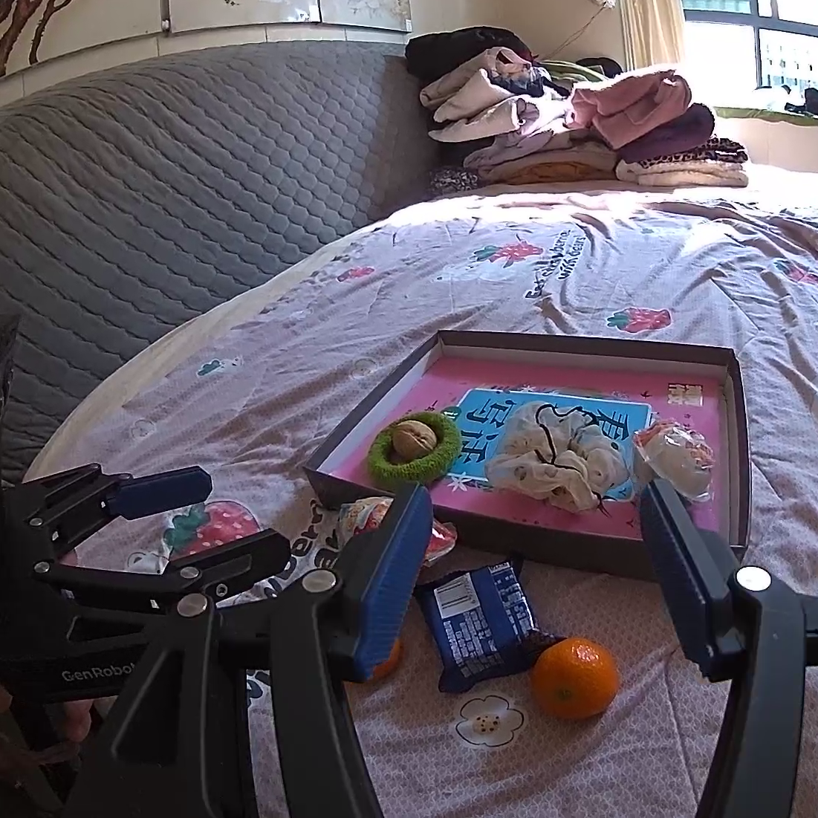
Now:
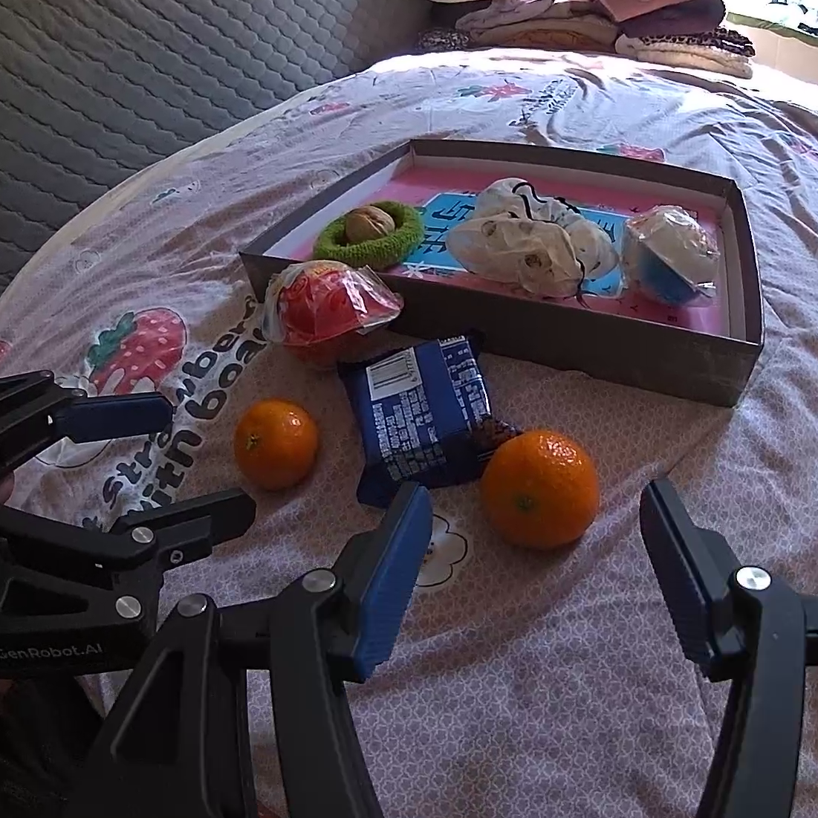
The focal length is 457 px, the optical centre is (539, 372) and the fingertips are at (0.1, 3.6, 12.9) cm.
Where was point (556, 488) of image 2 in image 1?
[585, 684]
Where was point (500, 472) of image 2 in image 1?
[544, 673]
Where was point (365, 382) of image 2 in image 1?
[435, 603]
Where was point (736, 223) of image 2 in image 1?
[735, 396]
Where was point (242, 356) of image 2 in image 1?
[320, 563]
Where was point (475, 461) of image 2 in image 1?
[525, 659]
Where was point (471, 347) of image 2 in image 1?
[515, 572]
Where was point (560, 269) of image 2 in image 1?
[580, 502]
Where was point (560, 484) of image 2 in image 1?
[588, 681]
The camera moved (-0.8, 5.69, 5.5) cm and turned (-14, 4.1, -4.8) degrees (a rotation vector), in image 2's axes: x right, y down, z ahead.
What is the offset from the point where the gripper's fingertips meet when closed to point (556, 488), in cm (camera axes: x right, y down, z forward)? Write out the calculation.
Match in image 1: (585, 684)
Lens distortion: too large to triangulate
Depth ≈ 14.1 cm
Right of the camera = (x - centre x) × depth / focal length = (556 - 539) × 14.1 / 457 = 0.5 cm
Down from the camera = (y - centre y) × depth / focal length = (488 - 372) × 14.1 / 457 = 3.6 cm
Offset = (right, down, depth) - fingertips = (0.5, 3.6, 14.1) - (0.1, 3.6, 12.9) = (0.4, 0.0, 1.2) cm
Would closing now pinch that exact spot? maybe
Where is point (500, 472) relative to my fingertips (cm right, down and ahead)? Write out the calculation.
Match in image 1: (544, 673)
Lens distortion: too large to triangulate
Depth ≈ 14.8 cm
Right of the camera = (x - centre x) × depth / focal length = (500 - 539) × 14.8 / 457 = -1.3 cm
Down from the camera = (y - centre y) × depth / focal length = (472 - 372) × 14.8 / 457 = 3.2 cm
Offset = (right, down, depth) - fingertips = (-1.3, 3.2, 14.8) - (0.1, 3.6, 12.9) = (-1.4, -0.4, 1.9) cm
Would closing now pinch that exact spot? no
